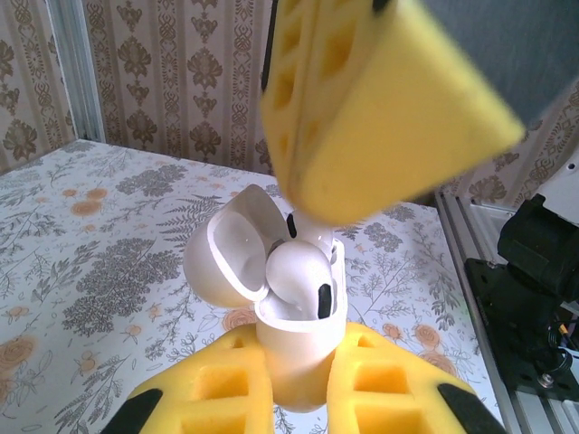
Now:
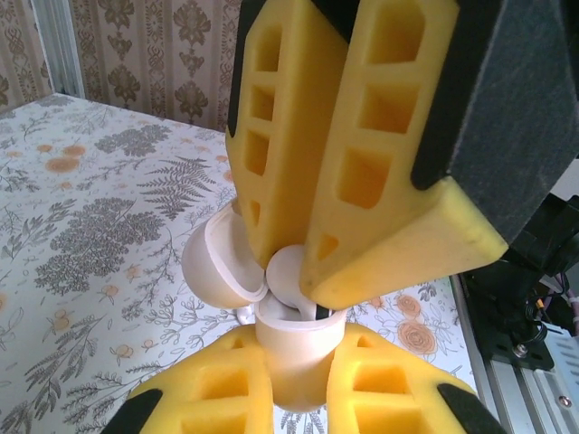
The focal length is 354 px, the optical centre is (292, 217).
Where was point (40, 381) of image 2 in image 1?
[69, 423]
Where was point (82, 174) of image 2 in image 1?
[105, 216]
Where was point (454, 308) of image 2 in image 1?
[474, 337]
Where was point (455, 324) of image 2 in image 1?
[476, 353]
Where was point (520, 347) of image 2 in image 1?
[546, 377]
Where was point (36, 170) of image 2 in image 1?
[62, 214]
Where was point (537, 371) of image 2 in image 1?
[566, 401]
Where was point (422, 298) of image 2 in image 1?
[441, 328]
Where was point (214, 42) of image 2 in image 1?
[226, 84]
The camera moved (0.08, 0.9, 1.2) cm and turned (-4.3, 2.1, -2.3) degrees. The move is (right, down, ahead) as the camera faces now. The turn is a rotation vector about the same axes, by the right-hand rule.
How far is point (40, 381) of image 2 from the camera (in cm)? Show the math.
Match in image 1: (69, 423)
Lens distortion: small
Corrected for the turn = (69, 423) rotated by (4.3, -2.1, 2.3) degrees = (52, 384)
Shift in x = 52 - 40 = 12 px
Pixels from centre = 52 - 292 = -240 px
Depth = (focal length * move right - pixels from centre * move ahead) / shift = (354 * 0.08 - (-240) * 1.2) / 12 = (28.32 - (-288)) / 12 = 316.32 / 12 = 26.4 cm
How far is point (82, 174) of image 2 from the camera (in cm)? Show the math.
Match in image 1: (105, 216)
Lens distortion: small
Corrected for the turn = (105, 216) rotated by (4.3, -2.1, 2.3) degrees = (88, 181)
Shift in y = 181 - 174 = 7 px, too small to triangulate
Depth by eye ≈ 46.9 cm
